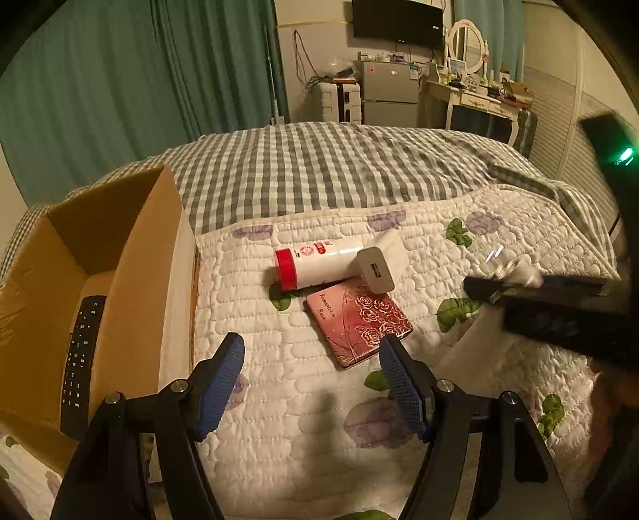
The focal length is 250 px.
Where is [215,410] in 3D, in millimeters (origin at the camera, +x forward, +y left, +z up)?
(75, 35, -50)

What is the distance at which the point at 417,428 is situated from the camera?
6.4 cm

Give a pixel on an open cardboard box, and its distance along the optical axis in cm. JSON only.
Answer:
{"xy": [132, 256], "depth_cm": 10.6}

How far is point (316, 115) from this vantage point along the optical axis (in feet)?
5.039

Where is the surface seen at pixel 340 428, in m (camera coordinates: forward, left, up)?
(0.138, -0.020, -0.102)

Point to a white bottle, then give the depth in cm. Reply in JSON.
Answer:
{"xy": [316, 268], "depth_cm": 19.8}

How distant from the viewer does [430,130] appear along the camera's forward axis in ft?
1.345

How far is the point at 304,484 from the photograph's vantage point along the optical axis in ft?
0.367

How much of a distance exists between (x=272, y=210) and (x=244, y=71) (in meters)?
1.979

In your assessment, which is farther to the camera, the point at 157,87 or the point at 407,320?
the point at 157,87

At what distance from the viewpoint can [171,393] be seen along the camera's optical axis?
6.8 cm

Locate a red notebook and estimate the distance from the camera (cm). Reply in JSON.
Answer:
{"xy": [360, 324], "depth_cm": 18.6}

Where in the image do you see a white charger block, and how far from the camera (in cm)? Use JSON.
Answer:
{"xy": [382, 266], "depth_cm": 18.7}

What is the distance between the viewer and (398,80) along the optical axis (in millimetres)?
1179

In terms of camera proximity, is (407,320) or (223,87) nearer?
(407,320)

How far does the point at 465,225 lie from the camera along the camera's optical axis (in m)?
0.232

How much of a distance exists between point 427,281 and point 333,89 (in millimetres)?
1542

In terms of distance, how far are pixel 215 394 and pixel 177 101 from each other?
228.5 cm

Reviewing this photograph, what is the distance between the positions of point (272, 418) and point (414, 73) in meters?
1.890

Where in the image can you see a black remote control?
[80, 360]

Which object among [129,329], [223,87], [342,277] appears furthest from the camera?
[223,87]

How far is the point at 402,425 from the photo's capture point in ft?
0.437

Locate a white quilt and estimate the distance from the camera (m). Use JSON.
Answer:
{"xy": [304, 400], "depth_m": 0.155}
